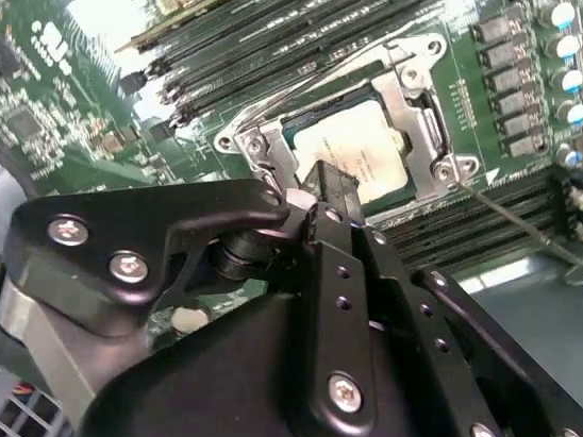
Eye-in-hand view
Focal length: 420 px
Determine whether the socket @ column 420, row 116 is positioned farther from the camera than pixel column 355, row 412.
yes
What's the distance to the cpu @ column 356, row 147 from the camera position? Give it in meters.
0.177 m from the camera.
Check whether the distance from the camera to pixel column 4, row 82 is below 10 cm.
no
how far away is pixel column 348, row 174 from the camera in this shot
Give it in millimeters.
It's about 169 mm away.
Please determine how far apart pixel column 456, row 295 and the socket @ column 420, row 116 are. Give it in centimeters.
Somewhere around 8.5 cm.
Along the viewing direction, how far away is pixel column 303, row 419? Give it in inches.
Around 2.4 in.
